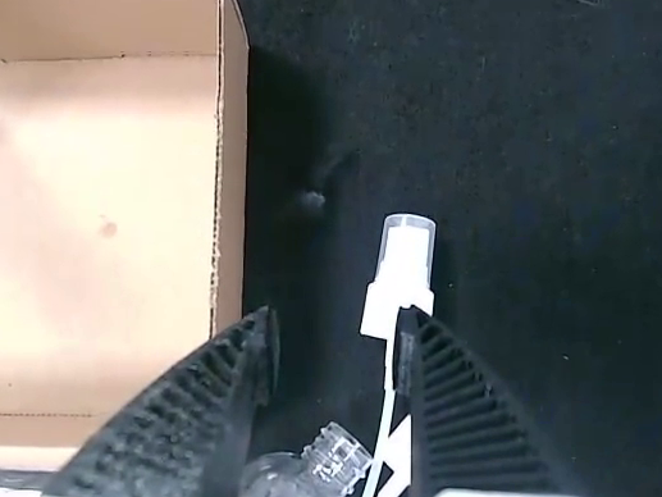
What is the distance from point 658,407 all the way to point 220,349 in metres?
0.154

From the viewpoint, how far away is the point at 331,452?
186mm

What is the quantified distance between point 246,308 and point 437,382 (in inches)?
4.19

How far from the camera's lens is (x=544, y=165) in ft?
0.683

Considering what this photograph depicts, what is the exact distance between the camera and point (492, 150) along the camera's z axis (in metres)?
0.210

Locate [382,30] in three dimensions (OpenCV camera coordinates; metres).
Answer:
(0.019, -0.082, 0.219)

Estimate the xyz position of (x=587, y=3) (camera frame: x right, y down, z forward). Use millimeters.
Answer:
(94, -90, 217)

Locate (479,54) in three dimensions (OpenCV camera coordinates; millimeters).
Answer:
(55, -71, 216)

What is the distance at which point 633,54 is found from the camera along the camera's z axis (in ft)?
0.698

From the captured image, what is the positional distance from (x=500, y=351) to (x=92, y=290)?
14.5 cm

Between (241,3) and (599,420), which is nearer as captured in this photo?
(599,420)

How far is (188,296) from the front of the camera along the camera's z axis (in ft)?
0.673

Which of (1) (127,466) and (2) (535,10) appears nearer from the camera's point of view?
(1) (127,466)

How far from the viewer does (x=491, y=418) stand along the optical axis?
0.329 feet

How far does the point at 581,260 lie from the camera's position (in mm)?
202

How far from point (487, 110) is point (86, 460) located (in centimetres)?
17.6

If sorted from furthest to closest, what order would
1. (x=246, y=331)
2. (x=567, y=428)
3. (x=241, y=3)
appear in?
1. (x=241, y=3)
2. (x=567, y=428)
3. (x=246, y=331)

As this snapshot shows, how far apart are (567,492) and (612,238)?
0.463 ft

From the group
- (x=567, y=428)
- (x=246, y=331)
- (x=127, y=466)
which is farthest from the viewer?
(x=567, y=428)

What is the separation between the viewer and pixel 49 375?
20.3cm

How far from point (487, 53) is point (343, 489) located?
161 millimetres

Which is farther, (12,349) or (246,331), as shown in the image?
(12,349)

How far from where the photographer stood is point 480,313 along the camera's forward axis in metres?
0.201
